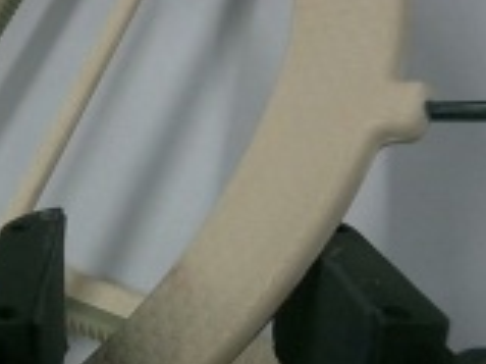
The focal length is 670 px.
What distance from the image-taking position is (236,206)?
0.086m

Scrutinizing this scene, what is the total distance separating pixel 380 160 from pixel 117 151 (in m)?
0.062

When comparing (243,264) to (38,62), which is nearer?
(243,264)

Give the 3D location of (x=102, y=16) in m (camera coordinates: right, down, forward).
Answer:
(-0.042, -0.049, 0.194)

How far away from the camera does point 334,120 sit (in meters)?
0.085

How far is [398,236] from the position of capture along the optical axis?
134 mm

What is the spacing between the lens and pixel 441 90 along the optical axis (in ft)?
0.490

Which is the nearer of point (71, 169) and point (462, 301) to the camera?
point (462, 301)

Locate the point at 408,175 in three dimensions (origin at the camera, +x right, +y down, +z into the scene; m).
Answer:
(0.032, -0.001, 0.140)

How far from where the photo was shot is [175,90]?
0.170 metres

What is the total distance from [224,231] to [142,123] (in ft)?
0.284

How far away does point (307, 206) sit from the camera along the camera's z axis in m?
0.083

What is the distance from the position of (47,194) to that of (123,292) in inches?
1.56

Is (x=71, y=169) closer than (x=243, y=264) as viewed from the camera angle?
No

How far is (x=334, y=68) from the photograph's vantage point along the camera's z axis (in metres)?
0.088

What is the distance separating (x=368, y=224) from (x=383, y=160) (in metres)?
0.015

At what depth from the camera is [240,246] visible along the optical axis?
0.276 feet

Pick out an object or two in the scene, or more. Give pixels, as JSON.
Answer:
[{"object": "cream hanger", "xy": [328, 99]}]
